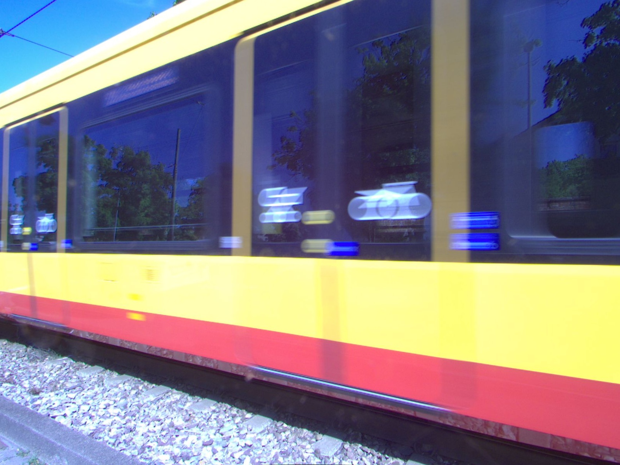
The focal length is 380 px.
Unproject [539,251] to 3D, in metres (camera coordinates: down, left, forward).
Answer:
(0.09, -1.18, 1.97)

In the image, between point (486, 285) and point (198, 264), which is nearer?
point (486, 285)

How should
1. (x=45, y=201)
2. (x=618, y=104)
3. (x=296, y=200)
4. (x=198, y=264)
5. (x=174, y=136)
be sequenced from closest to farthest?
(x=618, y=104), (x=296, y=200), (x=198, y=264), (x=174, y=136), (x=45, y=201)

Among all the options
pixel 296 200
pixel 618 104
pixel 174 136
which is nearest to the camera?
pixel 618 104

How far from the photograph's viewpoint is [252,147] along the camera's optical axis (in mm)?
5580

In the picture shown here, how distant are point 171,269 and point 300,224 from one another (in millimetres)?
1299

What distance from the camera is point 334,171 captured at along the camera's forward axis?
7.72 ft

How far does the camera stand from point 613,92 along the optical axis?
182 cm

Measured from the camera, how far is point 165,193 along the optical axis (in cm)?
346

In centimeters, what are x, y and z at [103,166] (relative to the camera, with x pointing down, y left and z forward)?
(-125, 406, 746)

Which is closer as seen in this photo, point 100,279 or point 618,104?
point 618,104

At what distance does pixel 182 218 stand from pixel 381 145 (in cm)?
269

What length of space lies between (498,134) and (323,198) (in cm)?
103

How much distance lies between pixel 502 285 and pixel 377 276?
2.20ft

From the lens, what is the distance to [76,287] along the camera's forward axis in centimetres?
400

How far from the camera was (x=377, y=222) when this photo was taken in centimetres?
235

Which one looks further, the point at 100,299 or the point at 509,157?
the point at 100,299

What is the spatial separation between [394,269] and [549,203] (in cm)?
84

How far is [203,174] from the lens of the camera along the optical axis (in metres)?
3.00

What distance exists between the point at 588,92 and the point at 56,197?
5.78 metres

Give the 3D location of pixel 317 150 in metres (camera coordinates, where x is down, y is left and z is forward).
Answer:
(-0.51, -0.05, 2.46)

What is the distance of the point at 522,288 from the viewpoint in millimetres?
2019

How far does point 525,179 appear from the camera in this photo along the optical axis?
2021 mm
